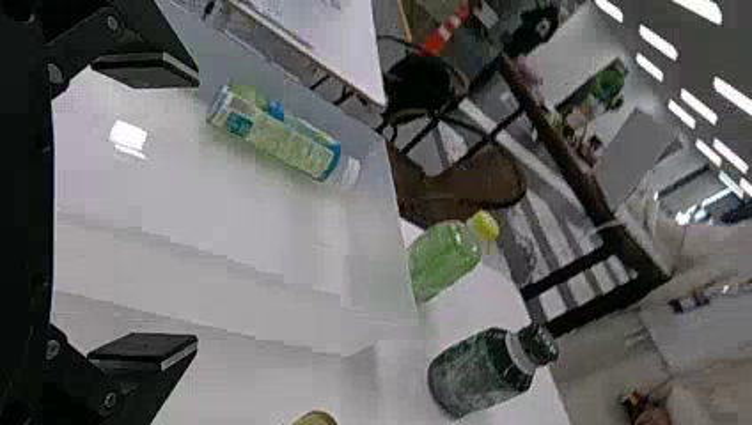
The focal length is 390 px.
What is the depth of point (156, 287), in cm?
25.0
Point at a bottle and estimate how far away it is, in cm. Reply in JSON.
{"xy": [282, 140], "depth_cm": 41.9}
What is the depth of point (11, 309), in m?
0.071
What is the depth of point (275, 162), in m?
0.453
